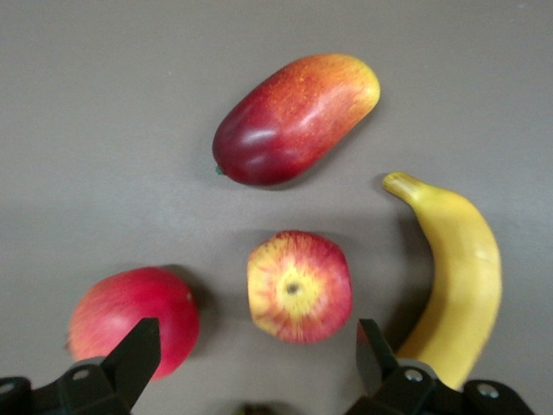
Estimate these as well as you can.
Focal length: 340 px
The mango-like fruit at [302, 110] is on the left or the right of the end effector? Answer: right
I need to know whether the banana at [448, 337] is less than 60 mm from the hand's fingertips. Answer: no
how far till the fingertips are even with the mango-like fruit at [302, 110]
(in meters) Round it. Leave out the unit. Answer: 0.05
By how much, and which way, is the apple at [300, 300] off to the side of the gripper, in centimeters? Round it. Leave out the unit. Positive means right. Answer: 2
